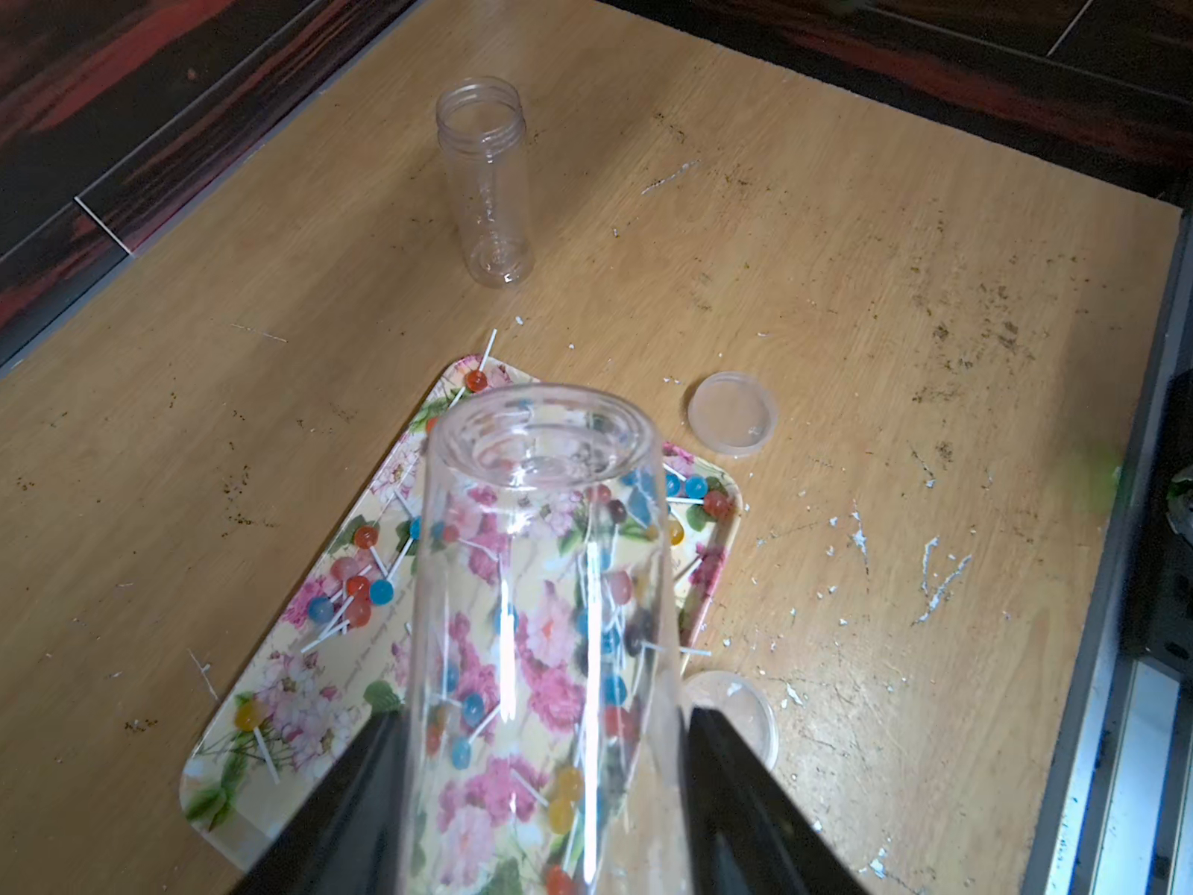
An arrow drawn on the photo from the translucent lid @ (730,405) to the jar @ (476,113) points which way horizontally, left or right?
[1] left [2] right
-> 1
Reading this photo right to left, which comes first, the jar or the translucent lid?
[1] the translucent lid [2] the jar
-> 1
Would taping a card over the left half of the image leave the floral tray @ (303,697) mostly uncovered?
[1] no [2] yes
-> 1
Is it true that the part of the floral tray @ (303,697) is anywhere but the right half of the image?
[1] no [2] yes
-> 2
